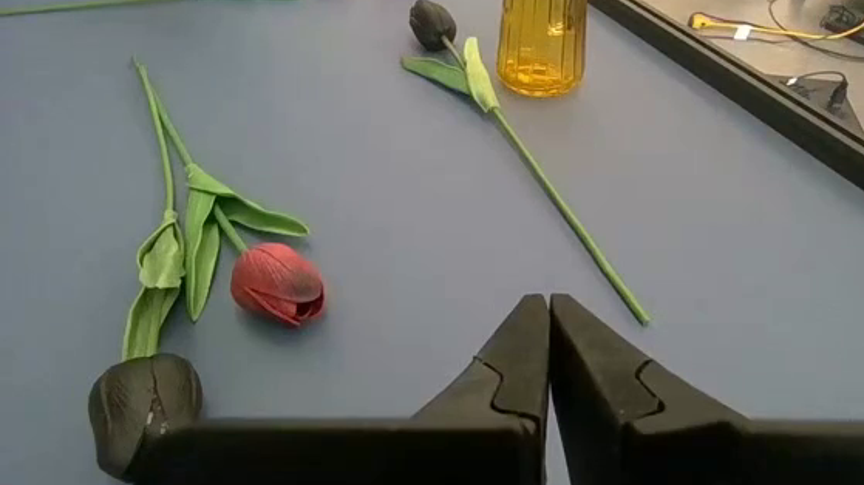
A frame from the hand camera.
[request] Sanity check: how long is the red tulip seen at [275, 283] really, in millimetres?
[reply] about 43 mm
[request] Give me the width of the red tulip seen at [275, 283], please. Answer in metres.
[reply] about 0.031 m
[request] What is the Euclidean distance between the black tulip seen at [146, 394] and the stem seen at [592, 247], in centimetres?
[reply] about 20.7 cm
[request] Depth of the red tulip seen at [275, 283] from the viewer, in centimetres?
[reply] about 22.4 cm
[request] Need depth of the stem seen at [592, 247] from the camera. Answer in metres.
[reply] about 0.268 m
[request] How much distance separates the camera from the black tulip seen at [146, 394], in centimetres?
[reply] about 18.5 cm
